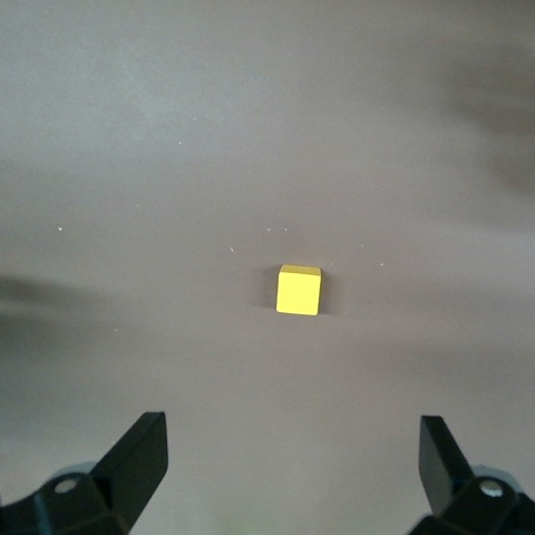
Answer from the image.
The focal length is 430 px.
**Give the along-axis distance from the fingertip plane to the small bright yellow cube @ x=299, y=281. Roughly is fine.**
Roughly 0.36 meters.

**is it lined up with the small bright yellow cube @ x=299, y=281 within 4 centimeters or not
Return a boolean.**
True

